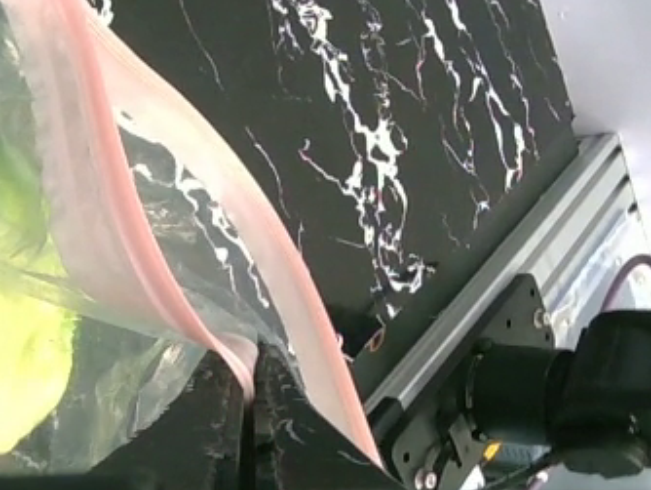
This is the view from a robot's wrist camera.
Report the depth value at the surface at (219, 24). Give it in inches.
It's 15.0 in away.
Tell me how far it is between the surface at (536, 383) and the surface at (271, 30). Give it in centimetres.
Just about 26.0 cm.
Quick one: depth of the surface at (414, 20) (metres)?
Approximately 0.500 m.
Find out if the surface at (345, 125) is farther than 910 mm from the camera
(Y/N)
N
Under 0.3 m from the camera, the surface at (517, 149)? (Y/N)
N
